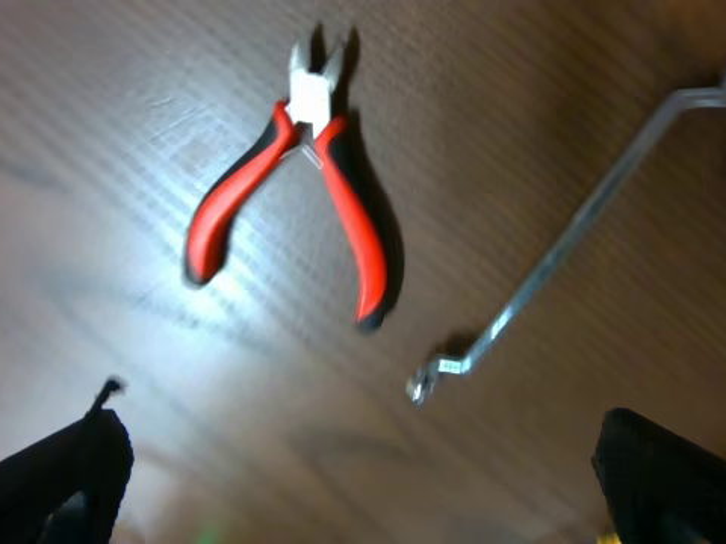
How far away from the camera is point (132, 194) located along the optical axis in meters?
0.196

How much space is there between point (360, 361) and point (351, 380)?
0.011 meters

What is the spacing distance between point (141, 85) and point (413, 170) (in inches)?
4.11

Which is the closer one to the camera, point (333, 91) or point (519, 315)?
point (333, 91)

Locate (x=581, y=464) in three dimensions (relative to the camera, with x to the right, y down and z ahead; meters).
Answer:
(0.096, 0.085, 0.216)

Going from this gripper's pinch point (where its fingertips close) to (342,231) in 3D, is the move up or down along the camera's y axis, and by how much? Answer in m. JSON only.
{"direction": "up", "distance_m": 0.050}

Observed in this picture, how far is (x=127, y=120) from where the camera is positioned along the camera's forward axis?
0.604ft

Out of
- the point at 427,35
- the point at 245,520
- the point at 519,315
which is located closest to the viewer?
the point at 427,35

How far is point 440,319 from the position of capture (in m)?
0.198

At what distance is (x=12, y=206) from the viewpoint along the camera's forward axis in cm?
20.7

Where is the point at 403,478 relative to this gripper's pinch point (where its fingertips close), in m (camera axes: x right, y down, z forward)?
(0.020, 0.064, 0.140)

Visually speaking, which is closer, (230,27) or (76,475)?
(76,475)

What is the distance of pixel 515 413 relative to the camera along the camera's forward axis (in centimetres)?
21.1

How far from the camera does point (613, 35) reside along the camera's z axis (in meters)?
0.150

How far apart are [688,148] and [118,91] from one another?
200 mm

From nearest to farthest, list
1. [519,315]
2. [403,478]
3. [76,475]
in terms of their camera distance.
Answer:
[76,475]
[519,315]
[403,478]

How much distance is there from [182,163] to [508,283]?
13.3 centimetres

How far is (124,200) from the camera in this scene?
198mm

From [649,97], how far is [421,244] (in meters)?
0.088

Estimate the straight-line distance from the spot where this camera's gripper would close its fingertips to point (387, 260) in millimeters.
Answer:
104

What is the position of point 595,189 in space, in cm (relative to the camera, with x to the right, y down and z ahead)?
(8.0, -2.8, 16.8)

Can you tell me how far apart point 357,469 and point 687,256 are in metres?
0.167

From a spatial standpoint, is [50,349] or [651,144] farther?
[50,349]

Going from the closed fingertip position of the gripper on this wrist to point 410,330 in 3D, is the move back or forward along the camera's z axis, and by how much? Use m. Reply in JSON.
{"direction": "forward", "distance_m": 0.107}

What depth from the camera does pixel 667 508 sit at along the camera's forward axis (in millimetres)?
77

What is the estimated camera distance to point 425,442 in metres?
0.224

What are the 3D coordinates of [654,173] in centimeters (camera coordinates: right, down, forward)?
(9.7, -3.3, 16.4)
